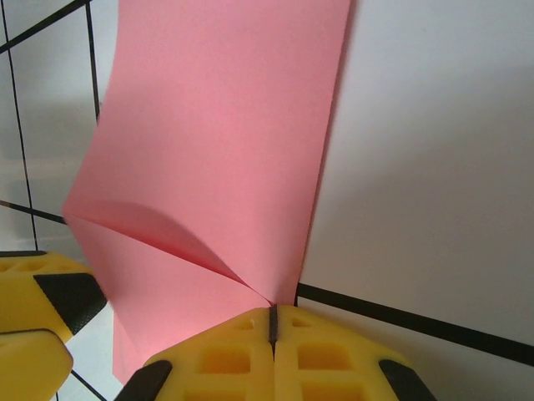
> Distance from the jaw tips to the paper at (217, 125) along the approach axis? Round it.
Estimated 3 cm.
> Looking down from my wrist, is the paper at (217, 125) off to my left? (Y/N)
Y
> Given the wrist camera frame, should the end effector be moved up or down to point directly at the paper at (217, 125)?
Move the hand up.
